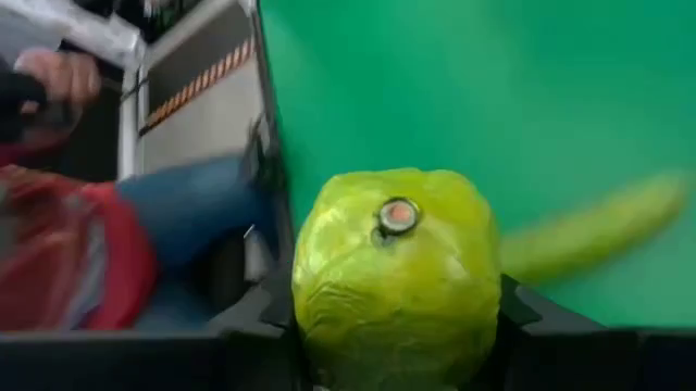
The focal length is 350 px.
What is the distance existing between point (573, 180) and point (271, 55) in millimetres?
442

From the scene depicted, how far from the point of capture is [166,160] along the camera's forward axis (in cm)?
220.8

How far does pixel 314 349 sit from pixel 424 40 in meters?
0.402

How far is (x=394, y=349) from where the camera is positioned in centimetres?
6.4

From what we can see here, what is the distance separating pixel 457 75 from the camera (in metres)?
0.368

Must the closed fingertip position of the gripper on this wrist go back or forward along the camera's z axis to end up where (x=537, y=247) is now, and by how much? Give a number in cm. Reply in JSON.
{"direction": "forward", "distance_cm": 15.2}

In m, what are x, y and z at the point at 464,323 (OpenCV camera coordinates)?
(0.021, 0.023, 0.063)

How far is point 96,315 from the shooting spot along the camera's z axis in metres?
0.658

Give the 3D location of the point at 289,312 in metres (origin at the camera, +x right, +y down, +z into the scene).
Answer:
(-0.011, 0.021, 0.065)

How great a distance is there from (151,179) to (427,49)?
69.2cm

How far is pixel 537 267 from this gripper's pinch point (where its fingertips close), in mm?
210

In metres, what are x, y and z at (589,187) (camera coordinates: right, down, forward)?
(0.196, -0.007, 0.284)

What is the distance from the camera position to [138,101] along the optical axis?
2760 mm

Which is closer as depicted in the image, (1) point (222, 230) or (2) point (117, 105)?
(1) point (222, 230)

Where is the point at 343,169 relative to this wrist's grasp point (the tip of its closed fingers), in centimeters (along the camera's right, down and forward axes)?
(-1.7, -4.9, 30.5)

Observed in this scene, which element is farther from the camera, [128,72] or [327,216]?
[128,72]

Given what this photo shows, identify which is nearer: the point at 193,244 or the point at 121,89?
the point at 193,244

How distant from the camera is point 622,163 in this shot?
277 mm

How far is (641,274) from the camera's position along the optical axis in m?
0.255

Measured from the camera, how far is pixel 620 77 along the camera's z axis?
0.291 m

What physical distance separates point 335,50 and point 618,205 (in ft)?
1.198

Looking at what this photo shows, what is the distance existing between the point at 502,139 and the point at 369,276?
0.308m

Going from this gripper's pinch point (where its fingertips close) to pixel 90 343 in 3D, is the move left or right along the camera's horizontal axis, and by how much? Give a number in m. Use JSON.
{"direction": "left", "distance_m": 0.037}

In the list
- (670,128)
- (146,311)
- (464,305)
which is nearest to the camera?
(464,305)

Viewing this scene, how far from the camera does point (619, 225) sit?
23.9 centimetres

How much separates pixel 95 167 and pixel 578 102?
283.3 cm

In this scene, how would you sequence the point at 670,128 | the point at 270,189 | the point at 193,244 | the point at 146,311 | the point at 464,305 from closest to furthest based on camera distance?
1. the point at 464,305
2. the point at 670,128
3. the point at 270,189
4. the point at 146,311
5. the point at 193,244
